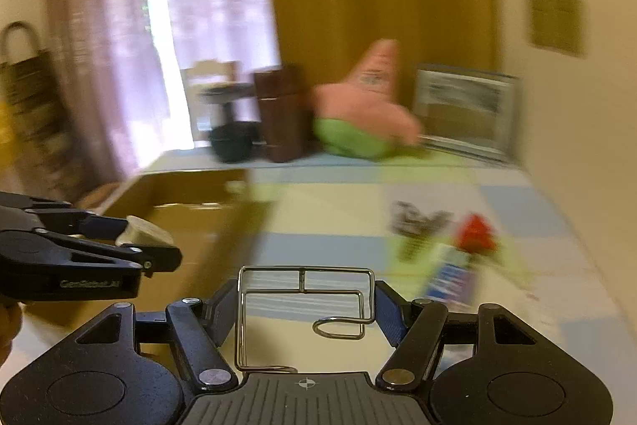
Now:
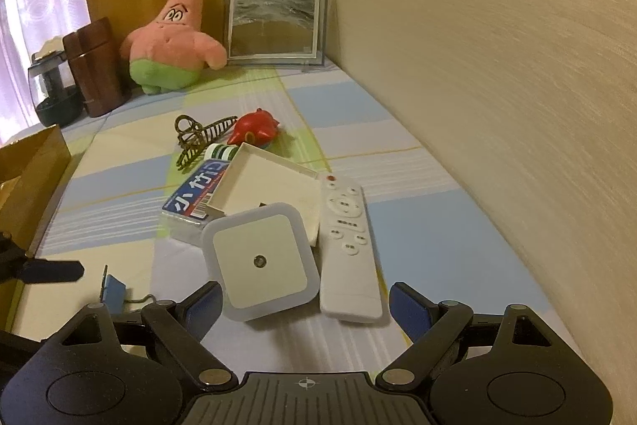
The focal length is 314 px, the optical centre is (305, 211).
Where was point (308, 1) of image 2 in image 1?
[497, 95]
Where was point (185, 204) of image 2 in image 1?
hidden
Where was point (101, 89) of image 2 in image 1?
[285, 136]
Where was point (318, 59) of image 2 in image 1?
[498, 154]
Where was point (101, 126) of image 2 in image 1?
[287, 176]
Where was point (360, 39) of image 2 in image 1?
[546, 148]
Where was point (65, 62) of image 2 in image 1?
[248, 99]
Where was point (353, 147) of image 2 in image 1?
[546, 264]
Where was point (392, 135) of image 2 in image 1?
[572, 254]
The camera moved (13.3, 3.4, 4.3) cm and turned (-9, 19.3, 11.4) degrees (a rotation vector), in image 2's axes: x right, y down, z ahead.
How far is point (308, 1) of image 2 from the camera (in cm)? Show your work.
Match in image 1: (497, 95)
Lens distortion: too large to triangulate
Depth ≈ 48.8 cm
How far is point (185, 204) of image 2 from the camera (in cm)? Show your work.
Match in image 1: hidden, so can't triangulate
Depth ≈ 24.5 cm
